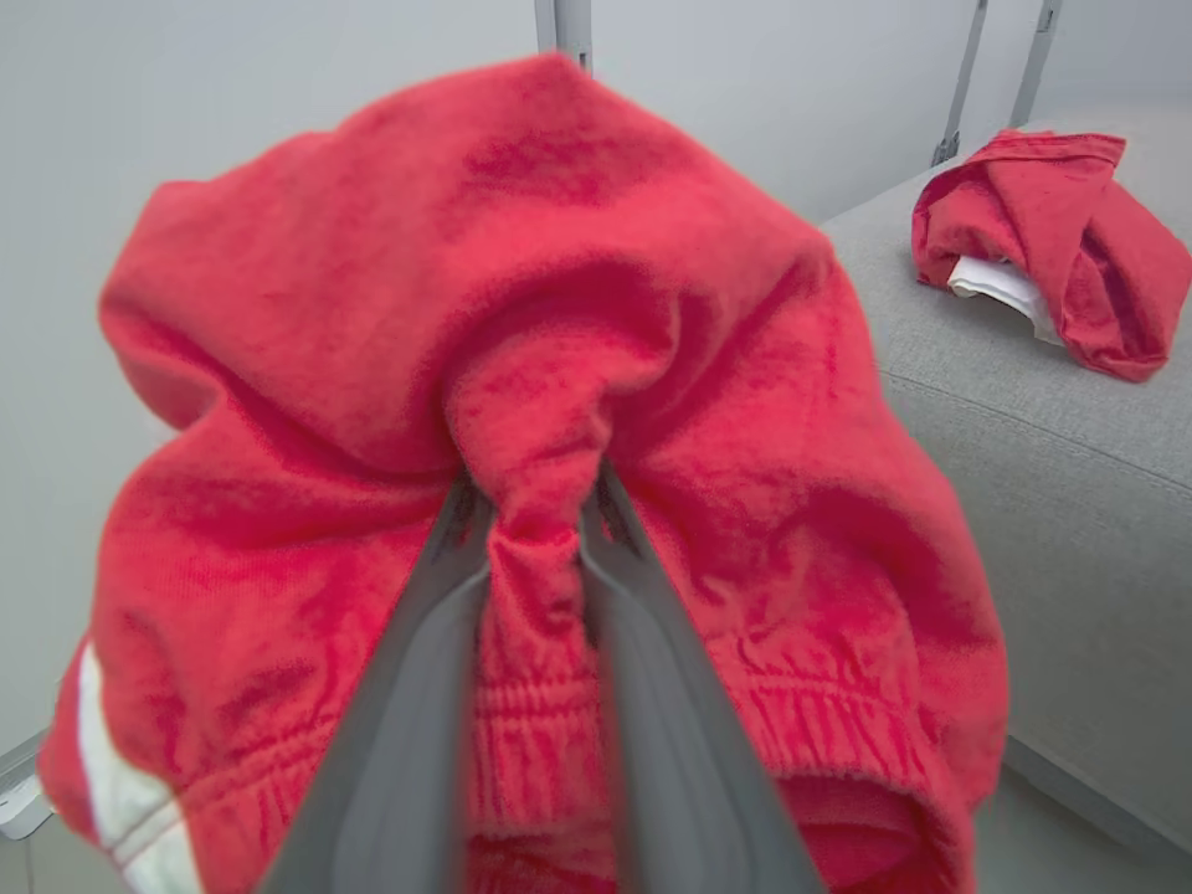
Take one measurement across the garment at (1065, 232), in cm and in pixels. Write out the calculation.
True size: about 17.5 cm
Edges: (947, 171), (1186, 295)
Apparent size = sqrt((1186 - 947)^2 + (295 - 171)^2) = 269 px
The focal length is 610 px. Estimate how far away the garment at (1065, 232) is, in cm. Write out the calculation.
Distance from the camera = focal length * true size / apparent size = 610 * 17.5 / 269 = 39.7 cm
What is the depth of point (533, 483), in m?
0.086
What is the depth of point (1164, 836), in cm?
34.3
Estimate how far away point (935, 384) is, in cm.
39.5
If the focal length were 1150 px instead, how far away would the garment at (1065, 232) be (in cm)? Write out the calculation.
Distance from the camera = focal length * true size / apparent size = 1150 * 17.5 / 269 = 74.8 cm
